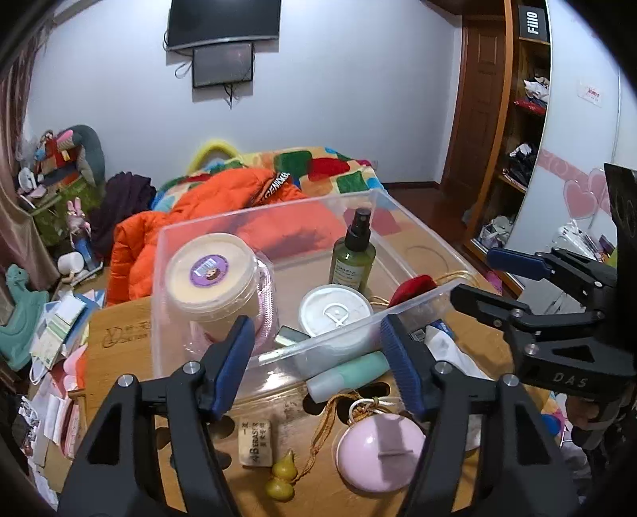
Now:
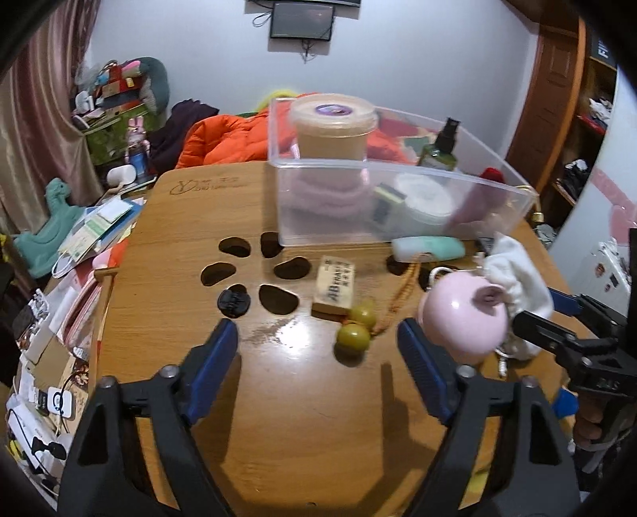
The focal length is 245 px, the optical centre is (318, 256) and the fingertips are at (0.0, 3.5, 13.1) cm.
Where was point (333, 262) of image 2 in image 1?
[250, 424]
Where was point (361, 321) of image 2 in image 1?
[281, 477]
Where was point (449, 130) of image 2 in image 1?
[359, 227]
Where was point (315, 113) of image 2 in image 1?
[189, 285]
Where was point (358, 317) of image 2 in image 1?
[279, 474]
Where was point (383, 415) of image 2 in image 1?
out of view
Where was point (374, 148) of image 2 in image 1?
[289, 237]
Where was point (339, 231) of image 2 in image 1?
[253, 381]
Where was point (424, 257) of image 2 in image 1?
[340, 393]
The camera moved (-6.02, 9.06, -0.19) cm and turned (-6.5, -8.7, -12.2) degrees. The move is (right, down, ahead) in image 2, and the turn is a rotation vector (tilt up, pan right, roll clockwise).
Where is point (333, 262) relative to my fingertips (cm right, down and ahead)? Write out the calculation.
Same point in image 1: (250, 424)
Lens distortion: too large to triangulate
Depth ≈ 16.4 cm
Right of the camera = (x - centre x) * depth / focal length = (333 - 318) * 16.4 / 245 = 1.0 cm
Down from the camera = (y - centre y) * depth / focal length = (262 - 256) * 16.4 / 245 = 0.4 cm
From the fingertips = (right, down, depth) - fingertips = (1.0, 0.4, 16.4) - (0.0, 3.5, 13.1) = (1.0, -3.1, 3.3) cm
Would the fingertips close on that exact spot? no
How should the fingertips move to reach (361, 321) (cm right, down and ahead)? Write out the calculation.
Same point in image 1: (281, 477)
Lens distortion: too large to triangulate
Depth ≈ 13.4 cm
Right of the camera ≈ 2.4 cm
Down from the camera ≈ 3.7 cm
From the fingertips = (right, down, depth) - fingertips = (2.4, 3.7, 13.4) - (0.0, 3.5, 13.1) = (2.4, 0.2, 0.3) cm
Would the fingertips close on that exact spot? maybe
